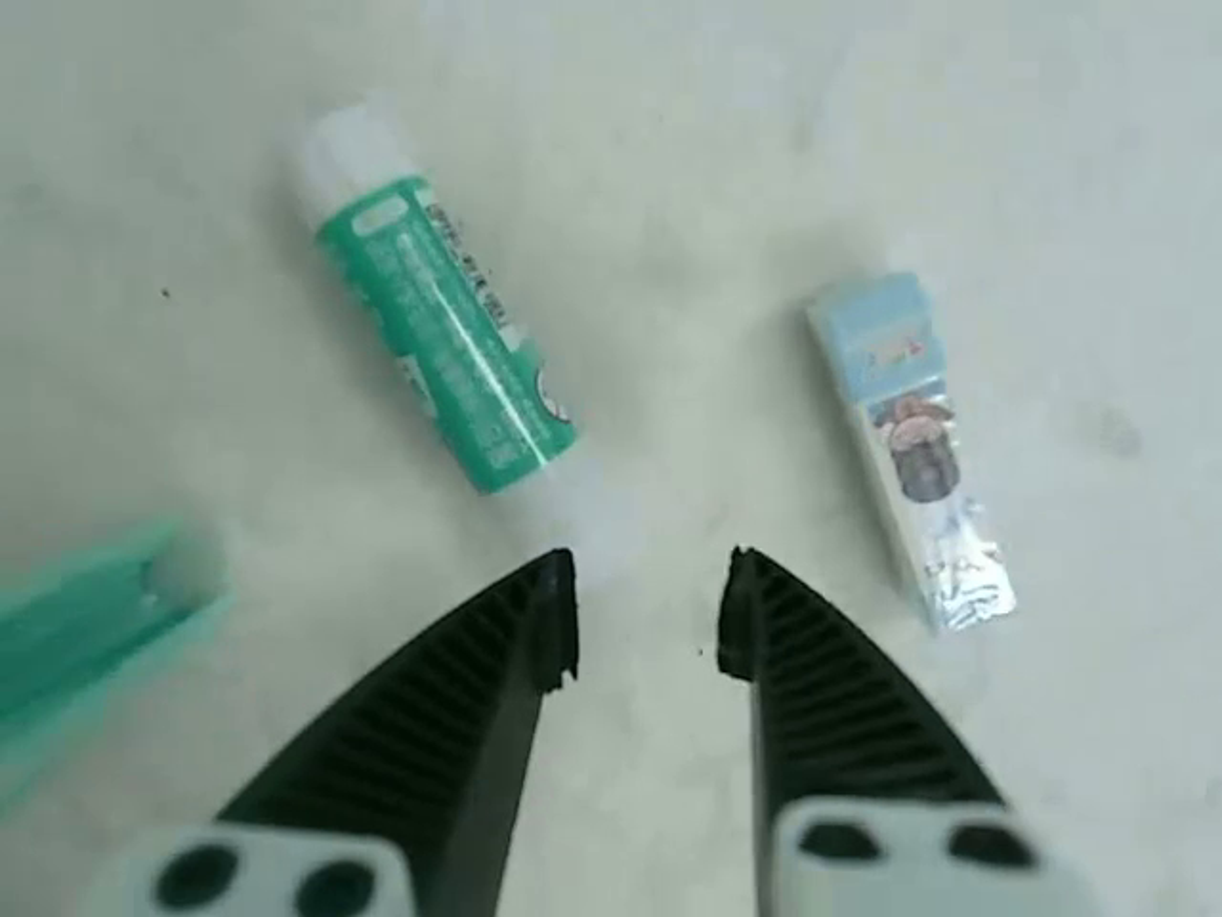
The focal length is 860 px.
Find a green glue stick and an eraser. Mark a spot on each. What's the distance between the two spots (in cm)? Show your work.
Green glue stick: pixel (442, 323), depth ≈ 12.7 cm
Eraser: pixel (905, 449), depth ≈ 13.3 cm
Gap in the image plane ≈ 7.3 cm
Depth gap = 13.3 − 12.7 = 0.6 cm
Total distance = √(gap in the image plane² + depth gap²) = √(7.3² + 0.6²) = 7.3 cm
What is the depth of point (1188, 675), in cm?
15.9
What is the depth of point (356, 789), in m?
0.086
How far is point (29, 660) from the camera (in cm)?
10.9
